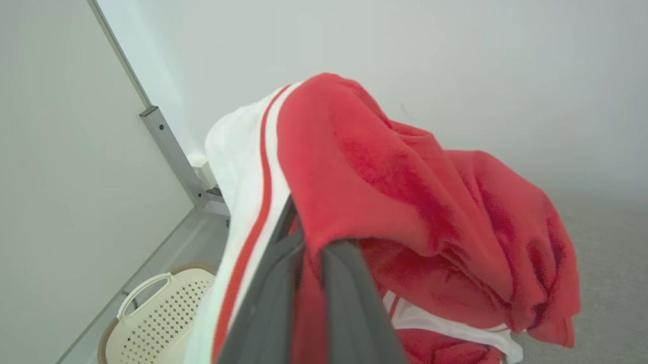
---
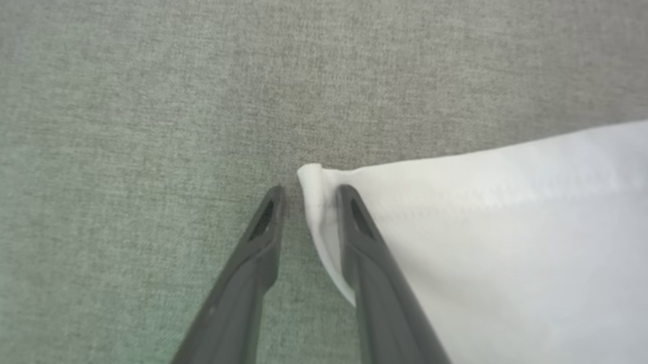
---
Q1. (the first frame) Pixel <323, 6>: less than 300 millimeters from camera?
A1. no

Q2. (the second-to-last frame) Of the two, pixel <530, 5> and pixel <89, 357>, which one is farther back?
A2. pixel <89, 357>

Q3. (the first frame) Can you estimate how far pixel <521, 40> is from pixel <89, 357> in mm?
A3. 907 millimeters

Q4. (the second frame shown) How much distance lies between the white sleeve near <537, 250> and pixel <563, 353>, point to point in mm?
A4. 38 millimeters

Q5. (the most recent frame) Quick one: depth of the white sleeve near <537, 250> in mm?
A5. 115 millimeters

